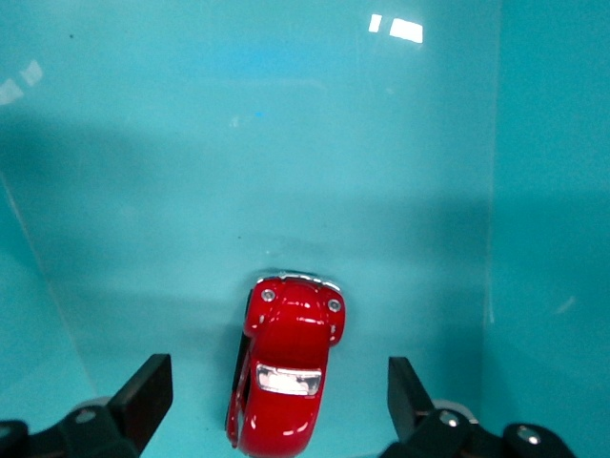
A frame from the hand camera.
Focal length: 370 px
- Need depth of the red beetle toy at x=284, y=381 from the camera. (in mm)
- approximately 163mm
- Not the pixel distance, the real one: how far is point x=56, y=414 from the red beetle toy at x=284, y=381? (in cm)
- approximately 10.7cm
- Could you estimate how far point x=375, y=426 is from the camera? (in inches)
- approximately 8.9in
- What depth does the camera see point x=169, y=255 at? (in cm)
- approximately 17.5cm
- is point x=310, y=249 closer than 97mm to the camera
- no
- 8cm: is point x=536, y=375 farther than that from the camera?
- yes
